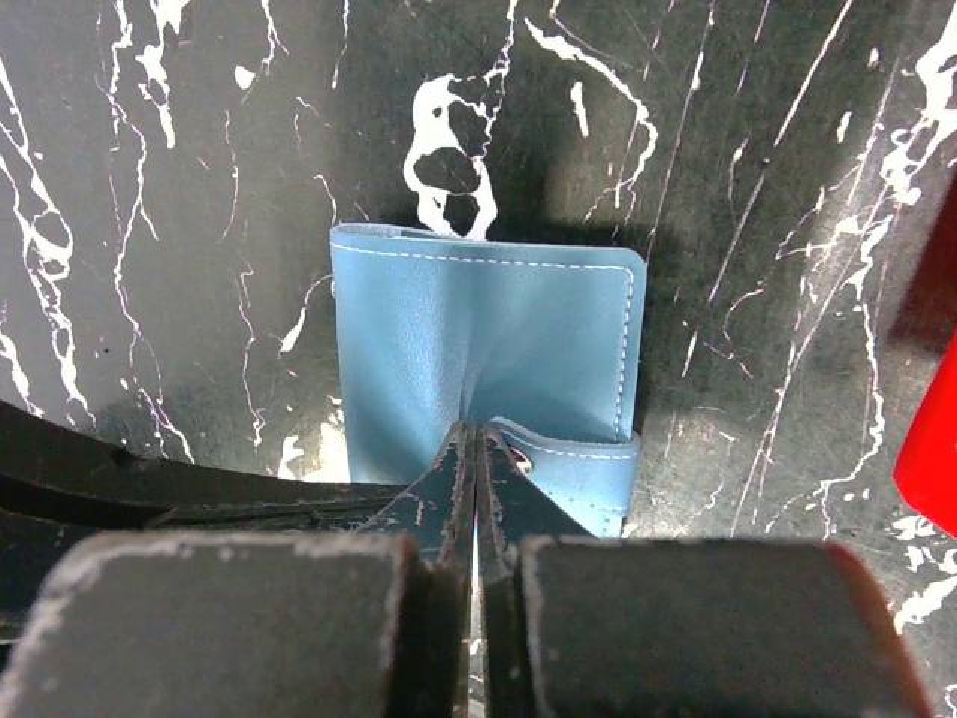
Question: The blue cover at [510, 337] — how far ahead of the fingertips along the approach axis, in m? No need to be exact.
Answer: 0.02 meters

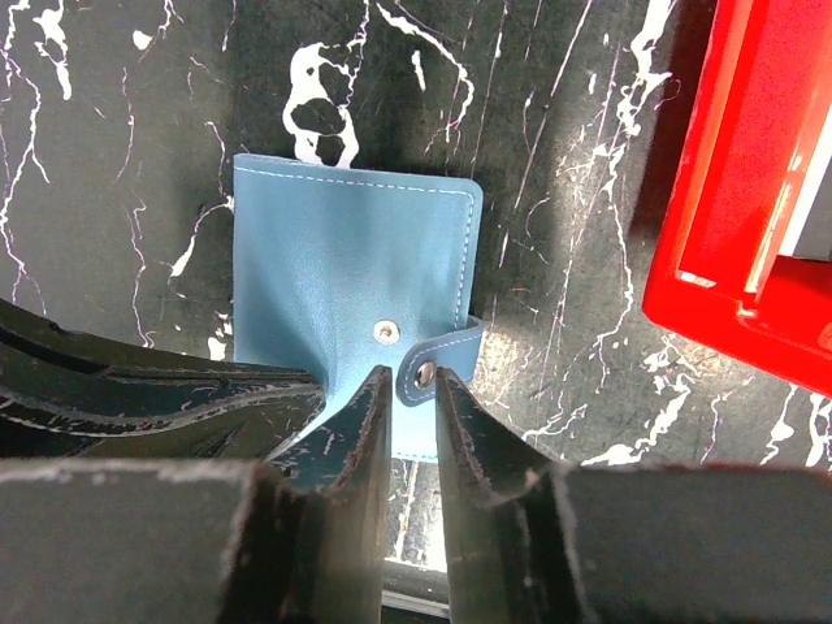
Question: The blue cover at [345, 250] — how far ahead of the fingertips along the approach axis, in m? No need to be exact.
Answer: 0.04 meters

